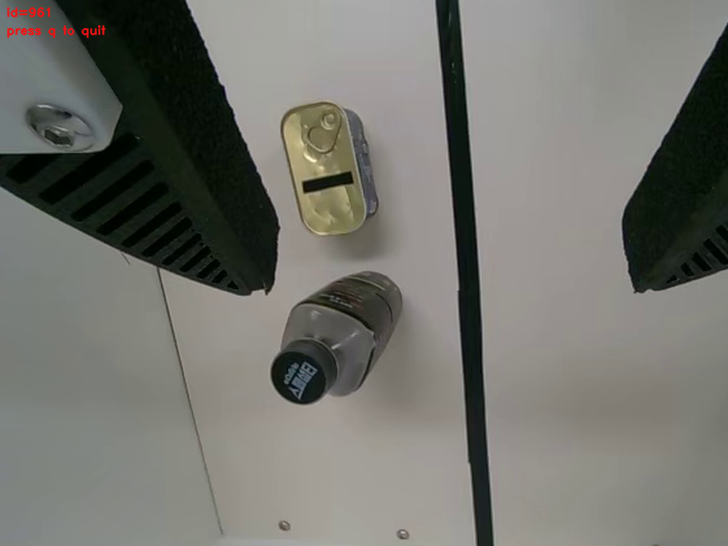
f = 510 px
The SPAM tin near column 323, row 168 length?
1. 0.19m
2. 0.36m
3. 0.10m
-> 3. 0.10m
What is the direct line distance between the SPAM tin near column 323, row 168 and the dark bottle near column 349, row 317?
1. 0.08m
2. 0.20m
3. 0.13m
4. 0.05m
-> 3. 0.13m
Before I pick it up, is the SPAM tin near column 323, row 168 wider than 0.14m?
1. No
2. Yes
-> 1. No
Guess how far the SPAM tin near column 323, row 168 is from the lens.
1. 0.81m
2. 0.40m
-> 2. 0.40m
